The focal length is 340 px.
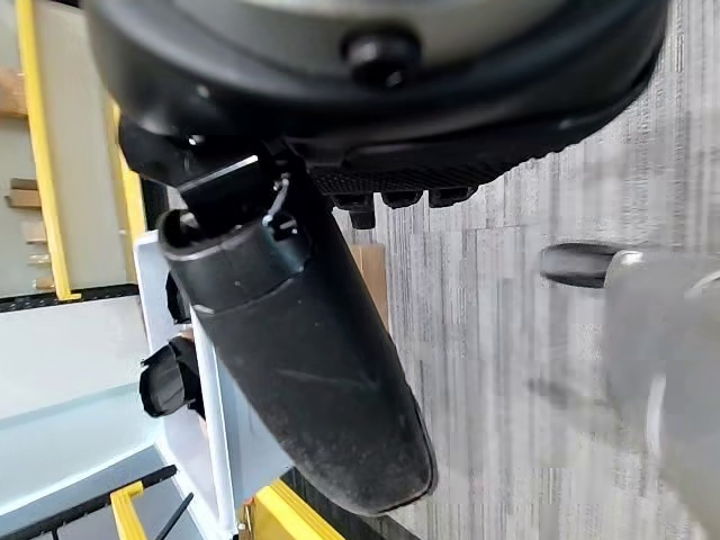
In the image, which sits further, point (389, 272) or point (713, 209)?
point (389, 272)

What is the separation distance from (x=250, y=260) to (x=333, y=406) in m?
0.035

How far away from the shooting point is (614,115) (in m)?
0.057

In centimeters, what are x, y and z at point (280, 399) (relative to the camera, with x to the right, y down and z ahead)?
(-1.6, 2.5, 6.9)

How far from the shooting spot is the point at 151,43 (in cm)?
4.4

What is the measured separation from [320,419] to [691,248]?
61.5 centimetres

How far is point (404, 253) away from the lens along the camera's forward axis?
0.832m

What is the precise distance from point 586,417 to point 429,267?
0.405 meters

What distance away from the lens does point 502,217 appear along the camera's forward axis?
0.648m

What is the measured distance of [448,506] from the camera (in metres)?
0.835

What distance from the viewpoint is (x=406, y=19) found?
0.042 meters

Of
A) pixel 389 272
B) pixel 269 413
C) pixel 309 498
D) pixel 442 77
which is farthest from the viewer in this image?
pixel 309 498

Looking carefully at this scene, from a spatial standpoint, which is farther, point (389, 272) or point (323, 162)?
point (389, 272)

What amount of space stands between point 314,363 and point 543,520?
0.838m

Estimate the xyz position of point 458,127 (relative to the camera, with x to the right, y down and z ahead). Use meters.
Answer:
(0.016, -0.024, 0.053)

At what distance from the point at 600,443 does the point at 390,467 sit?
0.685m

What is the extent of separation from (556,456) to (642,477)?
129 mm

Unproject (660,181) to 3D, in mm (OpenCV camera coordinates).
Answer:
(428, -138, 481)

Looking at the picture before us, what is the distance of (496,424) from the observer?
711 millimetres

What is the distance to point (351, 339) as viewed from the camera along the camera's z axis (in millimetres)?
68

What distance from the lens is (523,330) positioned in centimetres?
64.5

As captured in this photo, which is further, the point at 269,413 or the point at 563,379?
the point at 563,379

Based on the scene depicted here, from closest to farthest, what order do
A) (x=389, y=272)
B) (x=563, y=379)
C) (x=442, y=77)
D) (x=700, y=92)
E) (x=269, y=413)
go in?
(x=442, y=77)
(x=269, y=413)
(x=700, y=92)
(x=563, y=379)
(x=389, y=272)
